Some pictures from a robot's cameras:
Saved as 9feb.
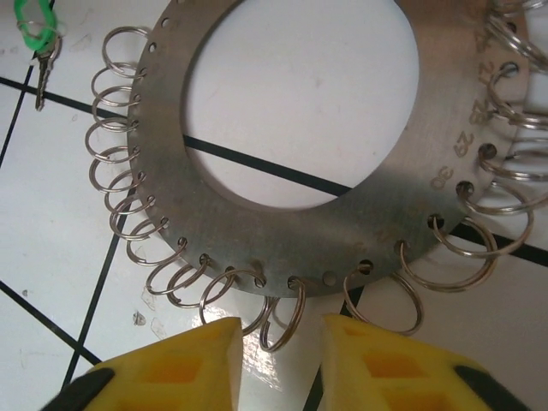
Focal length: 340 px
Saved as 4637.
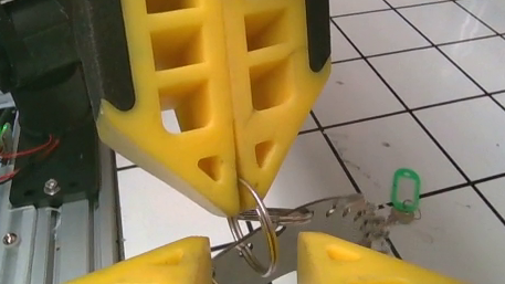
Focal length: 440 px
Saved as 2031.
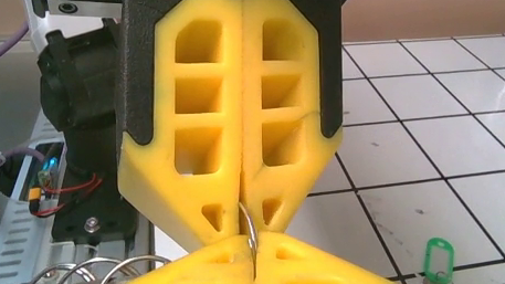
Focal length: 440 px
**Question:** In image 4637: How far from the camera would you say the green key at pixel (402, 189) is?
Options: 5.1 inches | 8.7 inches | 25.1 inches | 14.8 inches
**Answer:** 14.8 inches

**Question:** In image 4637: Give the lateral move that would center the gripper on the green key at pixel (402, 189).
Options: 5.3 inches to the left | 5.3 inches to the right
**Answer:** 5.3 inches to the right

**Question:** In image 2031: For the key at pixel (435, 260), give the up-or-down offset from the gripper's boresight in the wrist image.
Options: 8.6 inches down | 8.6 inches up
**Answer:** 8.6 inches down

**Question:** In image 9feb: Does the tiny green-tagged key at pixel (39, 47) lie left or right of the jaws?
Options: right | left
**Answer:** left

